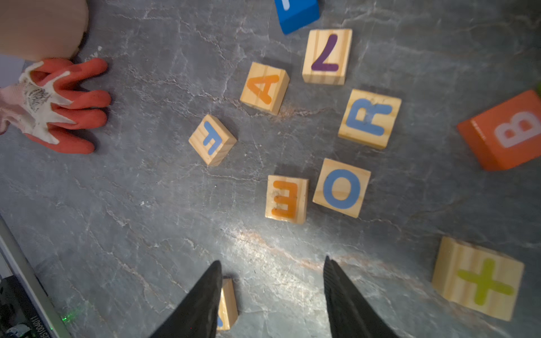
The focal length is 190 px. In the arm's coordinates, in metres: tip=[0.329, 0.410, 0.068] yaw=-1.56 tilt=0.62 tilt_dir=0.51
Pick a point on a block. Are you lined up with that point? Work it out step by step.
Block: at (476, 279)
Going straight down, the gripper lands at: (294, 241)
Error right in the picture ≈ 0.100 m
Error up in the picture ≈ -0.005 m
Picture right, in the arm's axes = (cos(yaw), sin(yaw)) = (cos(-1.56), sin(-1.56)) = (0.011, -1.000)
Picture up, in the arm's axes = (-sin(yaw), cos(yaw)) = (1.000, 0.011)
Move = error right × picture right + error up × picture up = 0.100 × (0.011, -1.000) + (-0.005) × (1.000, 0.011) = (-0.004, -0.100) m
New position = tip + move = (0.329, 0.410) + (-0.004, -0.100) = (0.325, 0.310) m
Distance to move = √((-0.004)² + (-0.100)²) = 0.100 m
Lined up (within 0.02 m)? 0.100 ≥ 0.02, so no
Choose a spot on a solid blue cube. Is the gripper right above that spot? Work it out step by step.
Solid blue cube: at (297, 12)
Going straight down, the gripper lands at: (294, 241)
Error right in the picture ≈ 0.007 m
Error up in the picture ≈ 0.156 m
Picture right, in the arm's axes = (cos(yaw), sin(yaw)) = (cos(-1.56), sin(-1.56)) = (0.011, -1.000)
Picture up, in the arm's axes = (-sin(yaw), cos(yaw)) = (1.000, 0.011)
Move = error right × picture right + error up × picture up = 0.007 × (0.011, -1.000) + 0.156 × (1.000, 0.011) = (0.156, -0.005) m
New position = tip + move = (0.329, 0.410) + (0.156, -0.005) = (0.485, 0.405) m
Distance to move = √(0.156² + (-0.005)²) = 0.156 m
Lined up (within 0.02 m)? 0.156 ≥ 0.02, so no
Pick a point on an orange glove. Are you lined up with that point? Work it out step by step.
Orange glove: at (61, 109)
Going straight down, the gripper lands at: (294, 241)
Error right in the picture ≈ -0.263 m
Error up in the picture ≈ 0.116 m
Picture right, in the arm's axes = (cos(yaw), sin(yaw)) = (cos(-1.56), sin(-1.56)) = (0.011, -1.000)
Picture up, in the arm's axes = (-sin(yaw), cos(yaw)) = (1.000, 0.011)
Move = error right × picture right + error up × picture up = -0.263 × (0.011, -1.000) + 0.116 × (1.000, 0.011) = (0.113, 0.264) m
New position = tip + move = (0.329, 0.410) + (0.113, 0.264) = (0.442, 0.674) m
Distance to move = √(0.113² + 0.264²) = 0.287 m
Lined up (within 0.02 m)? 0.287 ≥ 0.02, so no
